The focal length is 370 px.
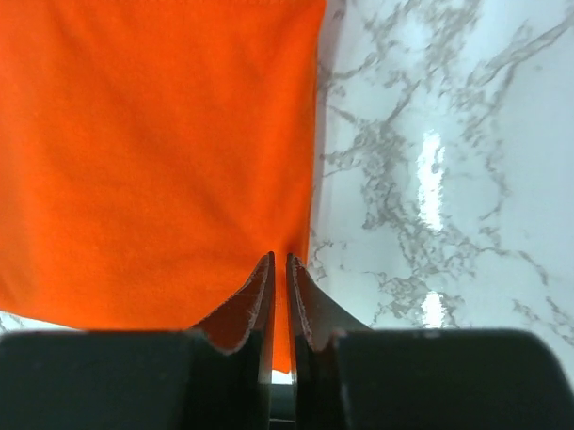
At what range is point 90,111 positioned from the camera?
0.16 meters

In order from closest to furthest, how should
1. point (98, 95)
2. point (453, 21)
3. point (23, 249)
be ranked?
point (453, 21)
point (98, 95)
point (23, 249)

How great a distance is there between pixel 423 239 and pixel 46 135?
0.17 m

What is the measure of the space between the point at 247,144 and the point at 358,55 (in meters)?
0.06

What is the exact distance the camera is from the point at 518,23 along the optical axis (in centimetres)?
12.8

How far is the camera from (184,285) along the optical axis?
169 mm

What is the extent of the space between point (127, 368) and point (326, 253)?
137 millimetres

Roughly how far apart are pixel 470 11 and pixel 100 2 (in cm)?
14.2

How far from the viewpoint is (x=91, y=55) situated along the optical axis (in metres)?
0.15

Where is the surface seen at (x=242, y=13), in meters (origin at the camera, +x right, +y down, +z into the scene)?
(-0.017, -0.078, 0.141)

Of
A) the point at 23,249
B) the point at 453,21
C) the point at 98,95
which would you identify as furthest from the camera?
the point at 23,249

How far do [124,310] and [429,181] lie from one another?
0.492ft

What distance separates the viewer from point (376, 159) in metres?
0.15

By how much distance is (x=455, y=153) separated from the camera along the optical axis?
14.3 centimetres

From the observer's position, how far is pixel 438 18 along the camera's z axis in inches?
5.25

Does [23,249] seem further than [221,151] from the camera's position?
Yes

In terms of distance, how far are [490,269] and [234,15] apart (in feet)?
0.47

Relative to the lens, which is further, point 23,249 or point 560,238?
point 23,249

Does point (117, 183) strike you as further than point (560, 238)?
Yes

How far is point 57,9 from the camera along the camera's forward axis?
0.484ft

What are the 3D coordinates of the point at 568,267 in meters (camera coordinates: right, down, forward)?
(0.110, 0.021, 0.143)

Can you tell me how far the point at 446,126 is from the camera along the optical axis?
0.463 ft

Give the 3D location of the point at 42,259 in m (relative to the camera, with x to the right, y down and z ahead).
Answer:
(-0.119, 0.021, 0.176)
